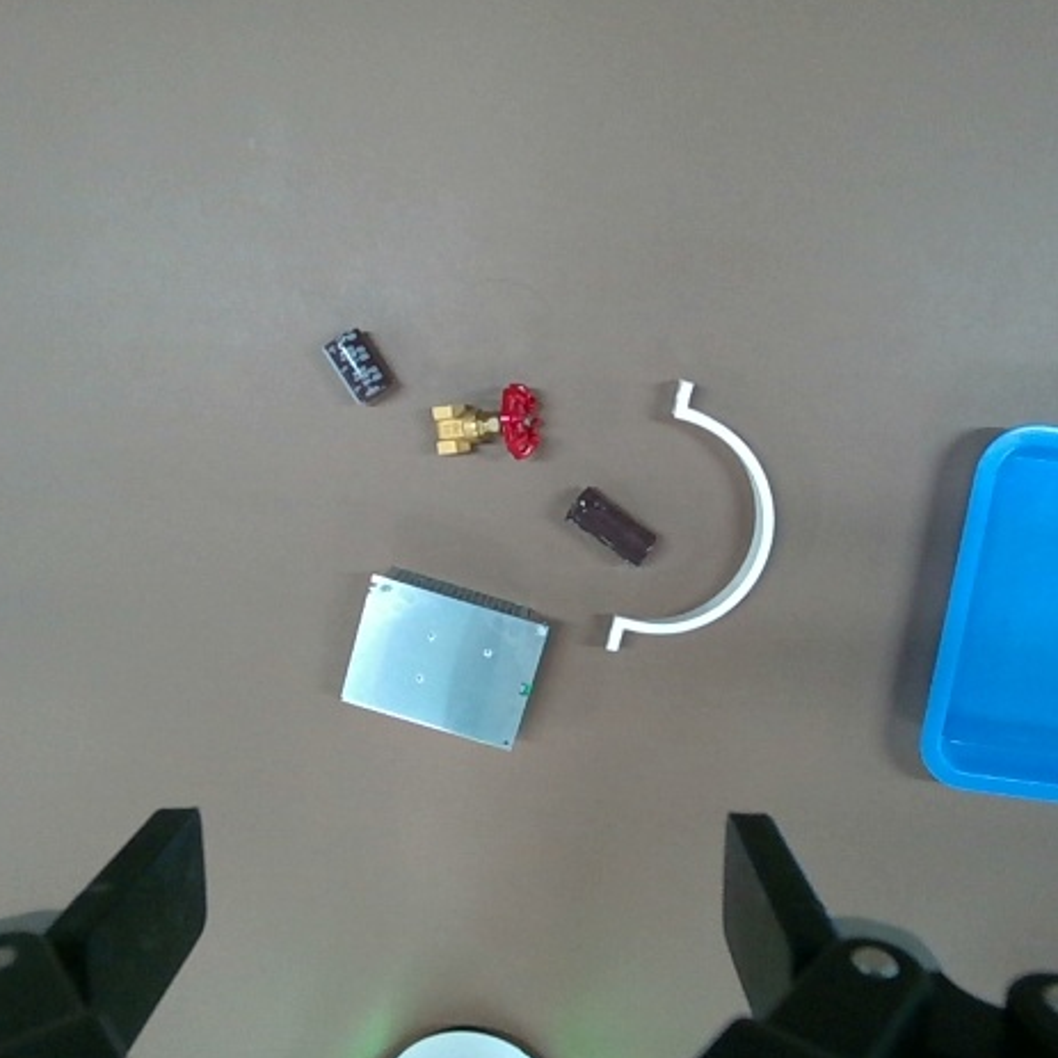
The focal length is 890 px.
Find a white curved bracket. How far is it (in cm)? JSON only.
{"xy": [764, 533], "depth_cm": 61.9}
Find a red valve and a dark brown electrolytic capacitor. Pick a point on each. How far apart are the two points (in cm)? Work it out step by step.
Red valve: at (519, 403), depth ~ 59.9 cm
Dark brown electrolytic capacitor: at (595, 510), depth ~ 63.2 cm
Difference across the image ~ 9.0 cm
Depth difference = 63.2 - 59.9 = 3.3 cm
Distance = sqrt(difference across the image**2 + depth difference**2) = sqrt(9.0**2 + 3.3**2) = 9.6 cm
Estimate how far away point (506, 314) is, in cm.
62.9
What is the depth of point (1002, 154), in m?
0.591
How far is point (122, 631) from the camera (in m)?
0.686
